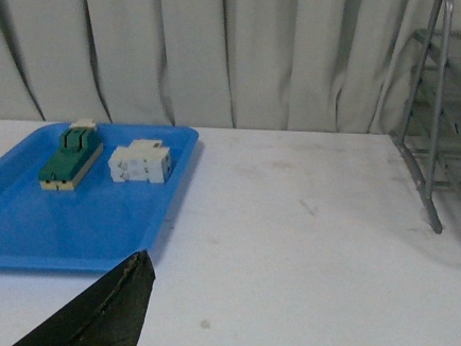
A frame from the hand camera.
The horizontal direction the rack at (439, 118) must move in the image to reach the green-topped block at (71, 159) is left.
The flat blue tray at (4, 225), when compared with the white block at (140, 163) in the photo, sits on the left.
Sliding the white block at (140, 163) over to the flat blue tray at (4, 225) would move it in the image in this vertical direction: down.
